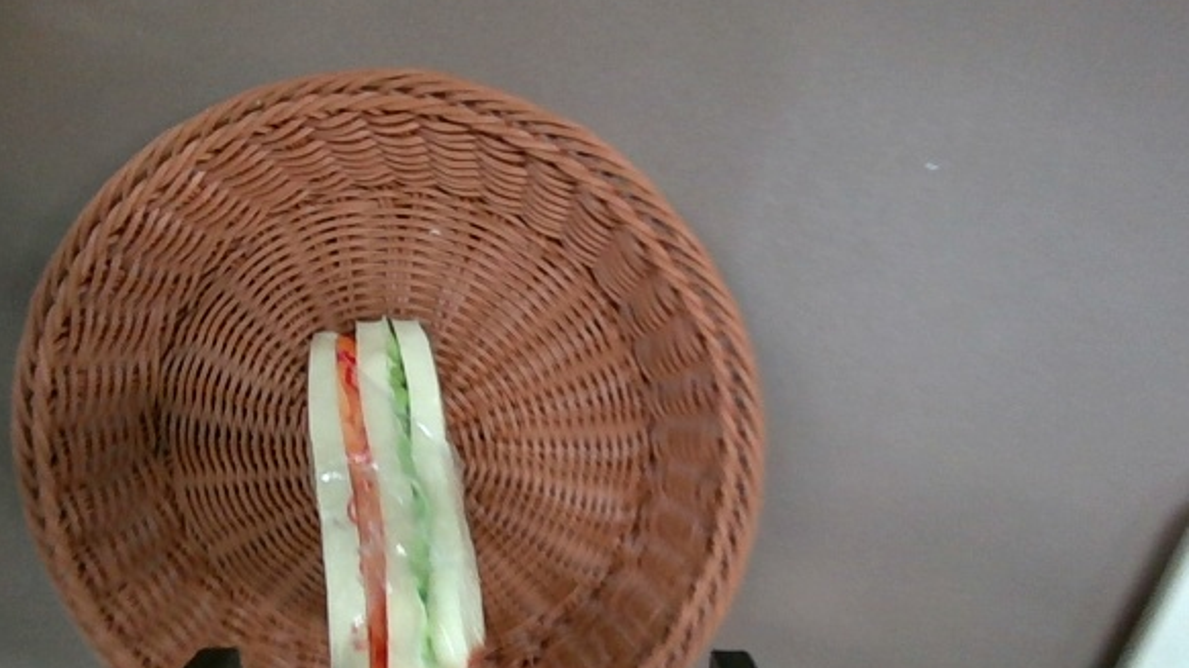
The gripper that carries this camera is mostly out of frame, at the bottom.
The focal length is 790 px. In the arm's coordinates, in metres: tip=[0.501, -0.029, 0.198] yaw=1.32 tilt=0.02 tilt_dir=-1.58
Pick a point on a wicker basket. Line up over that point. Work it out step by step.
Wicker basket: pixel (327, 203)
Where the gripper would land: (517, 456)
Gap right in the picture ≈ -0.078 m
Gap up in the picture ≈ 0.109 m
Picture right, in the arm's axes = (cos(yaw), sin(yaw)) = (cos(1.32), sin(1.32)) = (0.248, 0.969)
Picture up, in the arm's axes = (-sin(yaw), cos(yaw)) = (-0.969, 0.248)
Move = gap right × picture right + gap up × picture up = -0.078 × (0.248, 0.969) + 0.109 × (-0.969, 0.248) = (-0.125, -0.049) m
New position = tip + move = (0.501, -0.029) + (-0.125, -0.049) = (0.376, -0.078) m
Length of the move = √((-0.125)² + (-0.049)²) = 0.134 m
Lined up before the move (within 0.02 m)? 0.134 ≥ 0.02, so no
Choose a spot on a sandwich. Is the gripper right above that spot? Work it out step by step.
Sandwich: pixel (405, 622)
Where the gripper would land: (517, 456)
Gap right in the picture ≈ -0.034 m
Gap up in the picture ≈ -0.033 m
Picture right, in the arm's axes = (cos(yaw), sin(yaw)) = (cos(1.32), sin(1.32)) = (0.248, 0.969)
Picture up, in the arm's axes = (-sin(yaw), cos(yaw)) = (-0.969, 0.248)
Move = gap right × picture right + gap up × picture up = -0.034 × (0.248, 0.969) + (-0.033) × (-0.969, 0.248) = (0.024, -0.041) m
New position = tip + move = (0.501, -0.029) + (0.024, -0.041) = (0.525, -0.070) m
Length of the move = √(0.024² + (-0.041)²) = 0.048 m
Lined up (within 0.02 m)? 0.048 ≥ 0.02, so no
